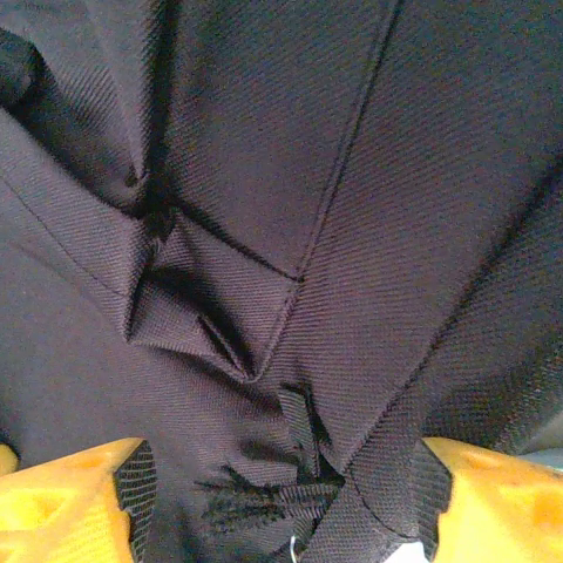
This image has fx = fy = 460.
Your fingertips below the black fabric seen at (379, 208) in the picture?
yes

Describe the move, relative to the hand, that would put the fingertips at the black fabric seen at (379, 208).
0.8 in to the right, 1.7 in up, 1.2 in forward

